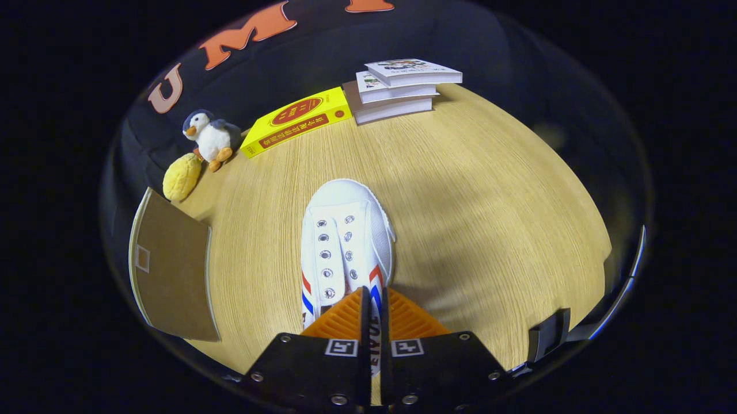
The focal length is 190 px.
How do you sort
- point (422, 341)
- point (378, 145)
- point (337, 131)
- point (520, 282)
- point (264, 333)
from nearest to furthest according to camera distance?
1. point (422, 341)
2. point (520, 282)
3. point (264, 333)
4. point (378, 145)
5. point (337, 131)

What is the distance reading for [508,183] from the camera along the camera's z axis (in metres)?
0.190

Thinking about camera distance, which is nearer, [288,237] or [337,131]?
[288,237]

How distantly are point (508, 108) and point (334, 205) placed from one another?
2.882ft

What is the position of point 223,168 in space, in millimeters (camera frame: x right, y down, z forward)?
(-425, -150, 392)

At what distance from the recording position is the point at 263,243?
0.227 m

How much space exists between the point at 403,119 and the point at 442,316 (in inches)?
14.05

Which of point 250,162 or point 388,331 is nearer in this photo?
point 388,331

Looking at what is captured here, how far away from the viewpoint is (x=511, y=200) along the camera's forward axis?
17.7cm

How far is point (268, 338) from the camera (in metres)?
0.149

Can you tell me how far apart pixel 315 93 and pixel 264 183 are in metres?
0.477

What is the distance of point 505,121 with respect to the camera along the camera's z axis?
25.8cm

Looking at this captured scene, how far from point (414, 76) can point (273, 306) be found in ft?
1.534

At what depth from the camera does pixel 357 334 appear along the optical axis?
8.2 cm

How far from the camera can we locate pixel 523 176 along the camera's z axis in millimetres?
189

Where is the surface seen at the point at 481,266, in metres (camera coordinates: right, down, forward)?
(0.100, 0.056, 0.151)

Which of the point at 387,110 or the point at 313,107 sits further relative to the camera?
the point at 313,107

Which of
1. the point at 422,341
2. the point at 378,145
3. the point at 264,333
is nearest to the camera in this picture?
the point at 422,341

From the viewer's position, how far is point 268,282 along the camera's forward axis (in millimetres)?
193

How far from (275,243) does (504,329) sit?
284 mm

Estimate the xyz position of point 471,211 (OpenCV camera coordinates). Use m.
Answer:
(0.105, -0.003, 0.184)

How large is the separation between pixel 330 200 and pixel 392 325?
139 millimetres

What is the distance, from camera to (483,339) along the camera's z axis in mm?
110
